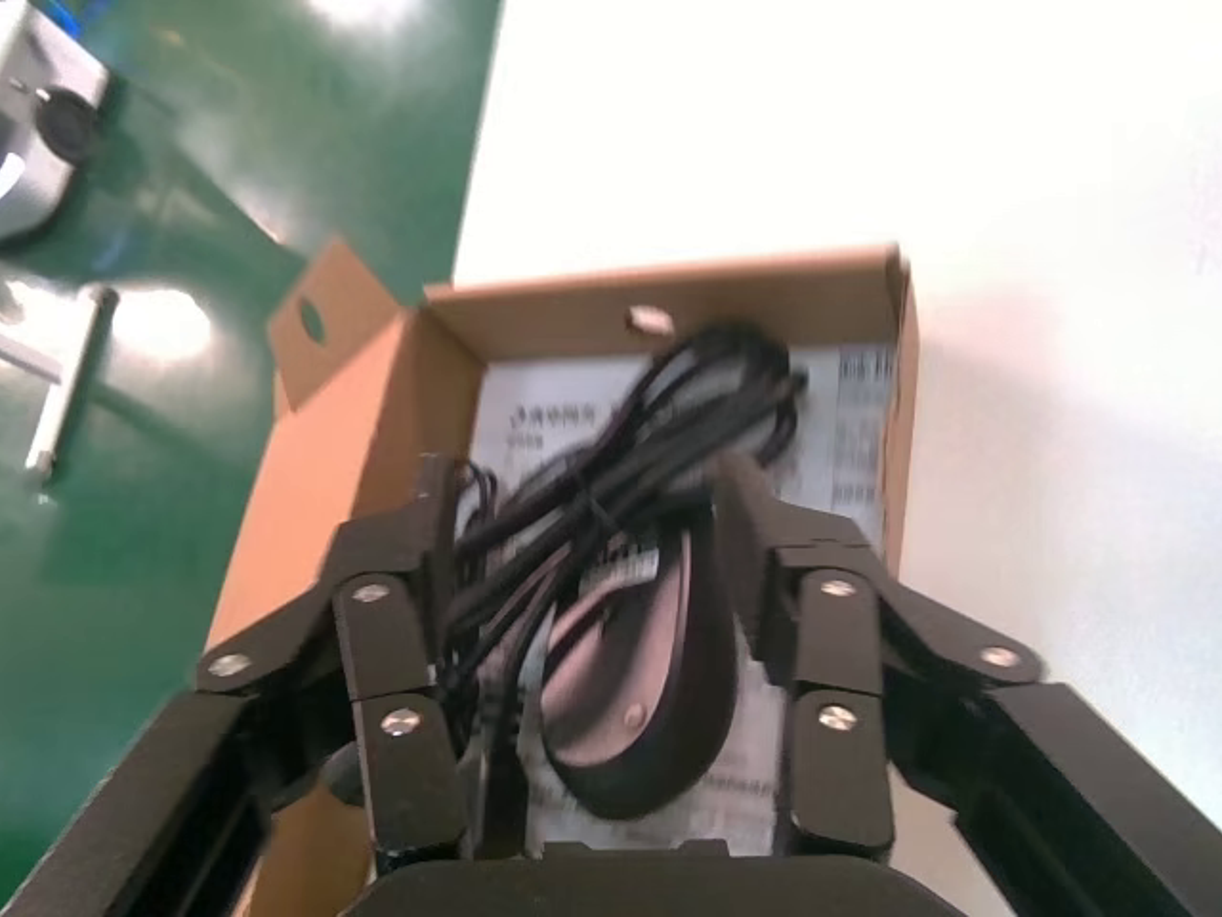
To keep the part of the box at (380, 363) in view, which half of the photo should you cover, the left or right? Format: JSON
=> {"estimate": "right"}
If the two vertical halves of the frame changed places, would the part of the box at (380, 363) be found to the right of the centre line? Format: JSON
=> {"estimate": "yes"}
